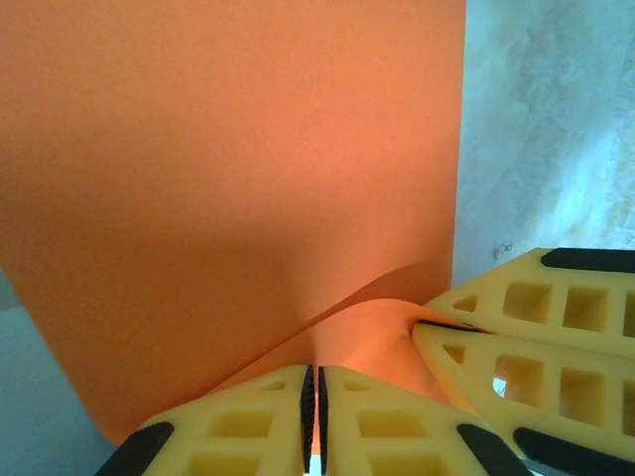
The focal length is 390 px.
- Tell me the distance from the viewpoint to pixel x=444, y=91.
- 10.3 centimetres
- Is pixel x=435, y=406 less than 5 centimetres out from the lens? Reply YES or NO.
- NO
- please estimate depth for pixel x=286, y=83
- 7.1 centimetres
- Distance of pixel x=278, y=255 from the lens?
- 8.0 centimetres
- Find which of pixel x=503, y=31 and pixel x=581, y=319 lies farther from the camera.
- Pixel x=503, y=31
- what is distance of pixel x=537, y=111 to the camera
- 14.0 centimetres
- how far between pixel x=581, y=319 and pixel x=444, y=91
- 6.7 centimetres
